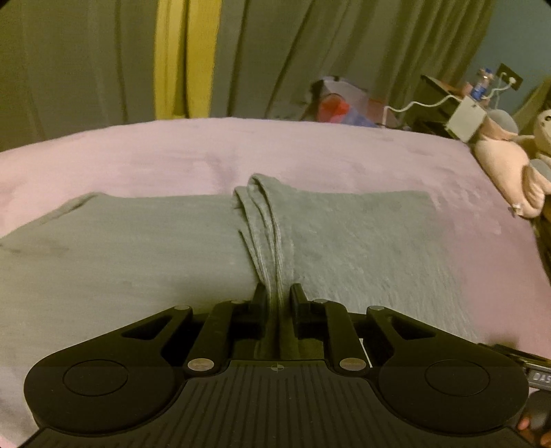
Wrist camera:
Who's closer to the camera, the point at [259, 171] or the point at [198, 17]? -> The point at [259, 171].
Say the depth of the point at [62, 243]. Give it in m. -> 0.18 meters.
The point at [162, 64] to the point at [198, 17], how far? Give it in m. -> 0.23 meters.
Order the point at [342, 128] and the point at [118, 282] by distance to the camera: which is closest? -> The point at [118, 282].
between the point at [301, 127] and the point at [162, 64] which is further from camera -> The point at [162, 64].
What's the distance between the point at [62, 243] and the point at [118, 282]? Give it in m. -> 0.08 meters.
